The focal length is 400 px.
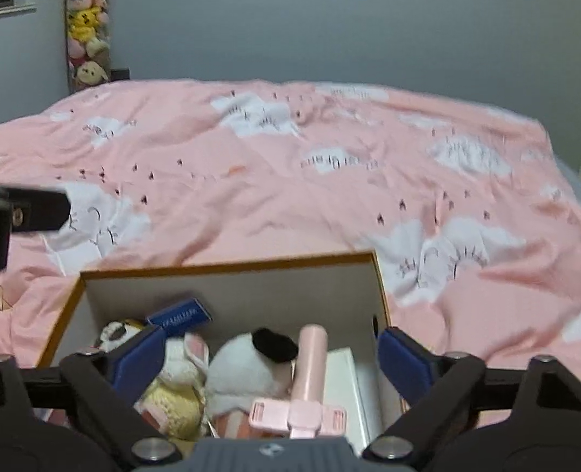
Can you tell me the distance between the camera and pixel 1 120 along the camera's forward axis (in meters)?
1.61

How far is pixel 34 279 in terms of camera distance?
1.570 feet

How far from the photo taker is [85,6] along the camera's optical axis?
1832 millimetres

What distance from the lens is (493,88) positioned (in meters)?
2.07

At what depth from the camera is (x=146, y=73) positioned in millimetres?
2230

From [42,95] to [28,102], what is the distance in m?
0.12

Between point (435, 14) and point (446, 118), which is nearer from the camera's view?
point (446, 118)

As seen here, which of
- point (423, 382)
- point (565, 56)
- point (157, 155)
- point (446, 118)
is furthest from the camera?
point (565, 56)

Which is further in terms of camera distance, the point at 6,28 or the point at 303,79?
the point at 303,79

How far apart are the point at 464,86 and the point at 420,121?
122.9cm

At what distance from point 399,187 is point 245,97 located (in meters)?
0.52

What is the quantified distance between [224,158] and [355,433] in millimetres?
597

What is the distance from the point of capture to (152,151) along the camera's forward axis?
81.1 centimetres

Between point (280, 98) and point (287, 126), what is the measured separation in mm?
115

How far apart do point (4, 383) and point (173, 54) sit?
8.015 feet

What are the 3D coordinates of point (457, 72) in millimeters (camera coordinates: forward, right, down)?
(2052, 961, -931)

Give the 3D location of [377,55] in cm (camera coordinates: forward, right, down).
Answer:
(206.9, 49.1, -100.0)

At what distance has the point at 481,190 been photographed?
2.613ft

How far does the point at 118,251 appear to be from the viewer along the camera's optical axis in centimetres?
53.3

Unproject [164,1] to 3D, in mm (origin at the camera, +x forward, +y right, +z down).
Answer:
(1985, -716, -1358)

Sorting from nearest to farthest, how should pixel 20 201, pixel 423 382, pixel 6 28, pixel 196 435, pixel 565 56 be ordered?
pixel 423 382, pixel 20 201, pixel 196 435, pixel 6 28, pixel 565 56

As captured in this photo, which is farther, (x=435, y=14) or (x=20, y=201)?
(x=435, y=14)

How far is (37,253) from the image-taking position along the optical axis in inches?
20.02
